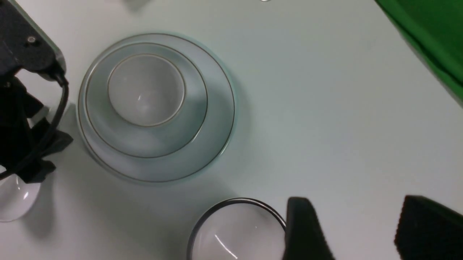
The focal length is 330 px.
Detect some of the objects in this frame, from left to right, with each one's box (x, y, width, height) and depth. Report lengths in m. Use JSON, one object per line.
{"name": "white bowl", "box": [77, 34, 158, 148], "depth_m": 0.330}
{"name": "gray plate", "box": [77, 34, 158, 148], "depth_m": 0.397}
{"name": "gray plate", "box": [85, 43, 123, 115], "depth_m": 0.349}
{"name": "white bowl", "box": [187, 198, 98, 62], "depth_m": 0.372}
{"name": "green cloth", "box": [375, 0, 88, 101], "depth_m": 0.443}

